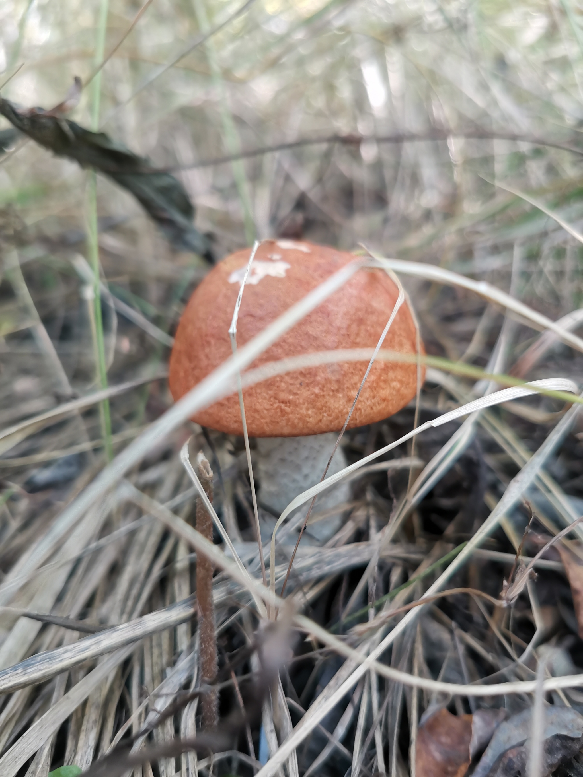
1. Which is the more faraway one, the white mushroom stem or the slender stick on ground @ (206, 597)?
The white mushroom stem.
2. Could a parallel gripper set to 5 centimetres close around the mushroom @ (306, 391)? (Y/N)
N.
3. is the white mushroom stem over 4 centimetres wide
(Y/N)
N.
